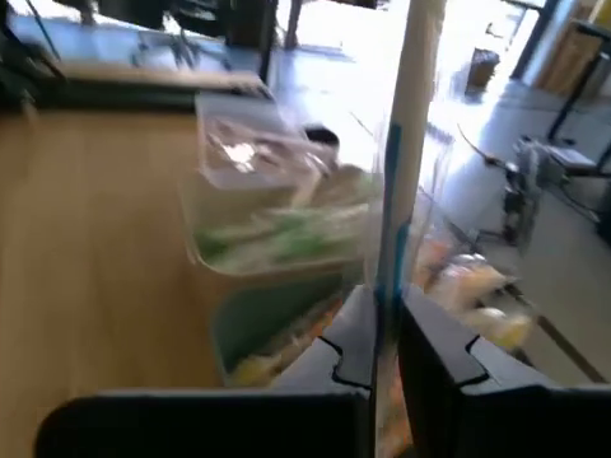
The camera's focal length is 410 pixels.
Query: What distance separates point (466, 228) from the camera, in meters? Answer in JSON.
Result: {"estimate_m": 2.090}
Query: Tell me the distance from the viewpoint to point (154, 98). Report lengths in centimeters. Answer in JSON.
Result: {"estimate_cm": 62.0}
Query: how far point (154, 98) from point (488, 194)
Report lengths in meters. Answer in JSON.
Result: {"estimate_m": 2.245}
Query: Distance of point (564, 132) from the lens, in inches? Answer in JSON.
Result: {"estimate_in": 129.7}
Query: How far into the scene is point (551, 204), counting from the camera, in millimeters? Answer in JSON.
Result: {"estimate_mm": 2530}
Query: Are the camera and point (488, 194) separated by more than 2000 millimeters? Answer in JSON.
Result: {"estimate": true}
